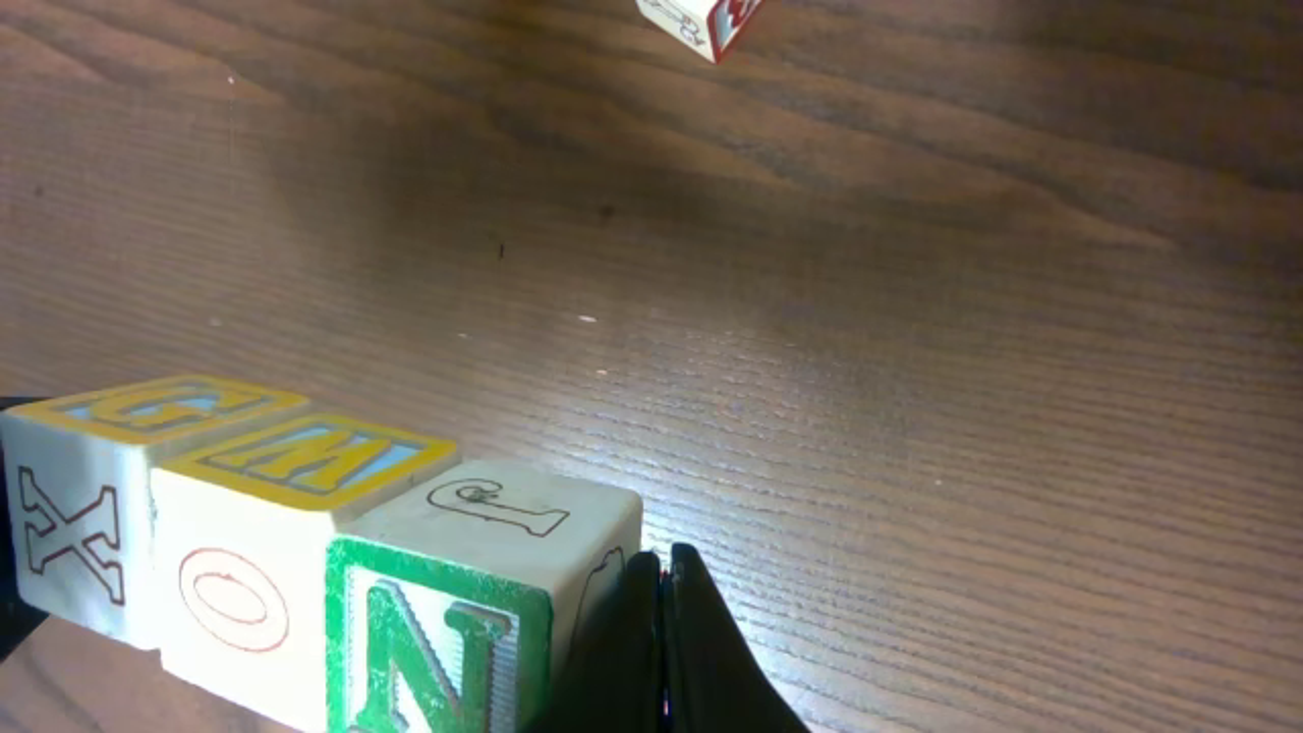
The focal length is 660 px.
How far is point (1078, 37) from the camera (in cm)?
18.6
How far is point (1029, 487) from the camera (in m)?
0.19
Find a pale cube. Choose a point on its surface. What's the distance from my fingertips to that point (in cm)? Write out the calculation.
Where the fingertips would meet: at (644, 606), depth ≈ 9.5 cm
Pale cube: at (473, 573), depth ≈ 6.9 cm
Forward = object depth - fingertip depth = 6.9 - 9.5 = -2.6 cm
Right of the fingertips ≈ -1.8 cm
Down from the fingertips ≈ -1.3 cm
Distance = sqrt(forward^2 + right^2 + down^2) = sqrt((-2.6)^2 + (-1.8)^2 + (-1.3)^2) = 3.4 cm
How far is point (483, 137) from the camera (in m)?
0.22
